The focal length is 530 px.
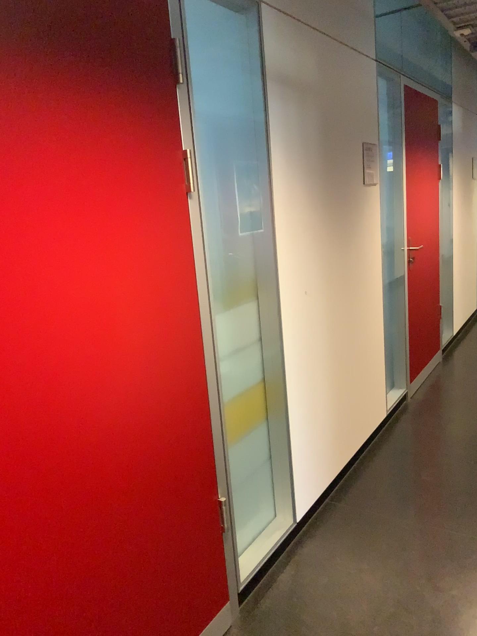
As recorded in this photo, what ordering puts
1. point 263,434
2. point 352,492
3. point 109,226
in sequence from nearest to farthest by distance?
point 109,226 < point 263,434 < point 352,492

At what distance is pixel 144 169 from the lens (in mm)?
1429

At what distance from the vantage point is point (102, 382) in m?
1.33

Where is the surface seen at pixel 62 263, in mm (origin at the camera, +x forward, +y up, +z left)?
(1218, 110, 404)

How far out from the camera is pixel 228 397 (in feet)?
6.62

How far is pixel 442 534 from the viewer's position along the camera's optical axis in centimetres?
225

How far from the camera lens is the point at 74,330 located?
4.12ft

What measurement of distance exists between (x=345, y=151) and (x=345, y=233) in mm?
404

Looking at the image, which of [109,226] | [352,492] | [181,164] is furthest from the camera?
[352,492]

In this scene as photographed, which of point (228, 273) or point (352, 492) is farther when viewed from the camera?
point (352, 492)

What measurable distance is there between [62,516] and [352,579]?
129 cm

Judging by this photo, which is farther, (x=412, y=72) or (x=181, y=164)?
(x=412, y=72)

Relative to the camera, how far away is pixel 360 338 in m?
2.89

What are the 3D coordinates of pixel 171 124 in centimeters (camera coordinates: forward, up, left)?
(151, 53, 19)

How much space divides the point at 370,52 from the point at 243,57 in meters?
1.23

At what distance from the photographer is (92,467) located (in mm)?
1312

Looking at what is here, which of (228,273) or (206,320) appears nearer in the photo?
(206,320)

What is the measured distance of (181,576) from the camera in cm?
164

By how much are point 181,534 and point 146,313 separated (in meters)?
0.71

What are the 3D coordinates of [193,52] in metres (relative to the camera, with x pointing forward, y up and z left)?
(1.70, 0.83, 0.14)

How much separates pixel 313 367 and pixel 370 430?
3.09 ft

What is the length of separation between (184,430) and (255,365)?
0.59m

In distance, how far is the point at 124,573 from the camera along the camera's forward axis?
1.42 m
